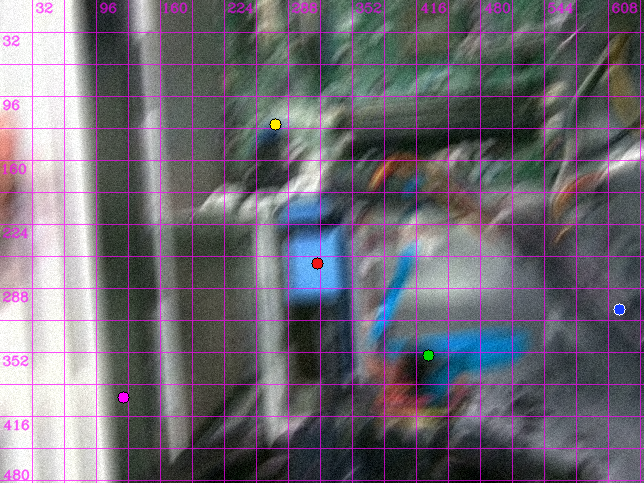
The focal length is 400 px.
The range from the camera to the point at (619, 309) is 191 millimetres.
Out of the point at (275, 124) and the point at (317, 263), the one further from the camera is the point at (275, 124).
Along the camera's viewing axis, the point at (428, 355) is 165 millimetres out.
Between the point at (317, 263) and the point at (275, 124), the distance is 179 millimetres.
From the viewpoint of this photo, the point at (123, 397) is 155 millimetres away.
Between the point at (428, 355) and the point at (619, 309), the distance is 104 millimetres.
